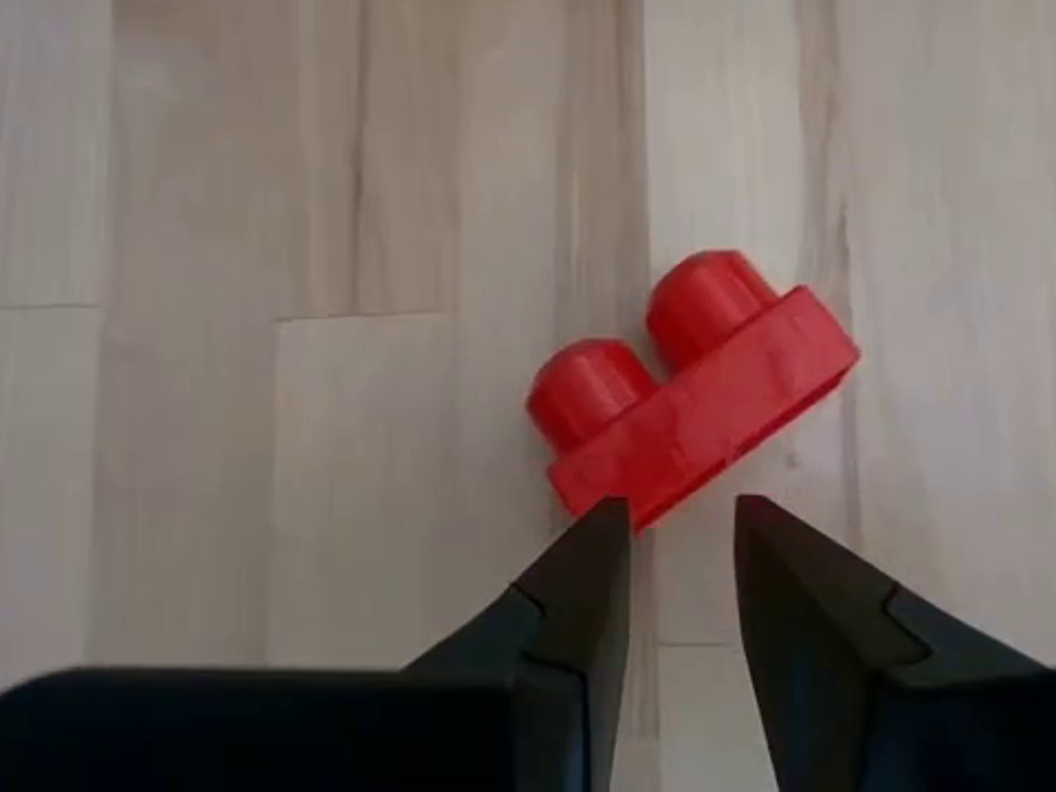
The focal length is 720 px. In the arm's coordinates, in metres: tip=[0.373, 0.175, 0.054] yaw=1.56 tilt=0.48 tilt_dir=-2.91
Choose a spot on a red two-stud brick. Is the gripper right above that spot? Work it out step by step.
Red two-stud brick: at (694, 381)
Spot straight below the gripper: (689, 511)
Offset right in the picture ≈ 0.002 m
Offset up in the picture ≈ 0.025 m
Picture right, in the arm's axes = (cos(yaw), sin(yaw)) = (cos(1.56), sin(1.56)) = (0.011, 1.000)
Picture up, in the arm's axes = (-sin(yaw), cos(yaw)) = (-1.000, 0.011)
Move = offset right · picture right + offset up · picture up = 0.002 · (0.011, 1.000) + 0.025 · (-1.000, 0.011) = (-0.025, 0.002) m
Goal = tip + move = (0.373, 0.175) + (-0.025, 0.002) = (0.348, 0.177) m
Distance to move = √((-0.025)² + 0.002²) = 0.025 m
Lined up (within 0.02 m)? 0.025 ≥ 0.02, so no
